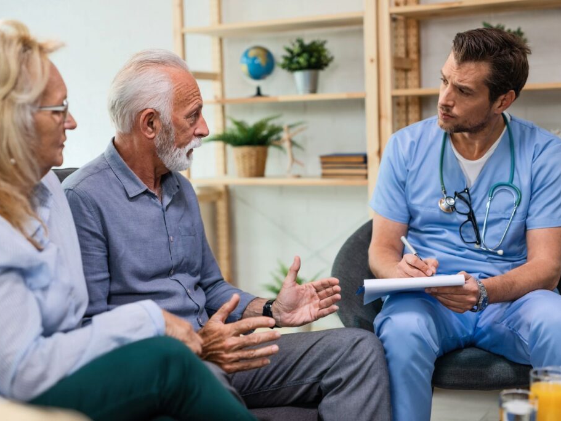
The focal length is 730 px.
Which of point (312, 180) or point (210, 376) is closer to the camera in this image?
point (210, 376)

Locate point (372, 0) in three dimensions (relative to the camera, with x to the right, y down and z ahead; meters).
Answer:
(0.39, -0.88, 3.09)

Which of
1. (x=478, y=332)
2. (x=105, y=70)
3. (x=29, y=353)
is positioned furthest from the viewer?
(x=105, y=70)

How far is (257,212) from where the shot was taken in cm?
387

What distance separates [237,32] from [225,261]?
118cm

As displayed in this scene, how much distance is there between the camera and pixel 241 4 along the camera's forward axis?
3762 mm

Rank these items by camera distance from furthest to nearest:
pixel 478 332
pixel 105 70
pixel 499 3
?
pixel 105 70 > pixel 499 3 > pixel 478 332

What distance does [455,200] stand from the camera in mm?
2136

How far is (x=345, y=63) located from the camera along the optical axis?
3544 millimetres

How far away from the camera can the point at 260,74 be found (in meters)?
3.52

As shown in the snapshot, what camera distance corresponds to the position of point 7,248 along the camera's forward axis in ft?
4.05

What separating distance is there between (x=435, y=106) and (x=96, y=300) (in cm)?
213

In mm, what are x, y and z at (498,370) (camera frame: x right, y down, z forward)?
(567, 415, 1904)

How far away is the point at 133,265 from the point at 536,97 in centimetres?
213

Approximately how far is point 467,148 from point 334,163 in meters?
1.20

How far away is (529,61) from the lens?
3.14 meters

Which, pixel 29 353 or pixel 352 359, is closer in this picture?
pixel 29 353

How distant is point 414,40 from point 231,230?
140cm

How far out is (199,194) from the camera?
3.61 metres

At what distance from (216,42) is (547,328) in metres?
2.48

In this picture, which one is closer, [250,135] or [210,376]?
[210,376]

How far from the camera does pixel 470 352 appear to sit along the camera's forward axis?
198 centimetres

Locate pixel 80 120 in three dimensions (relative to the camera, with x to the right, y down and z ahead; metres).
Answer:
(-1.15, -0.52, 4.24)
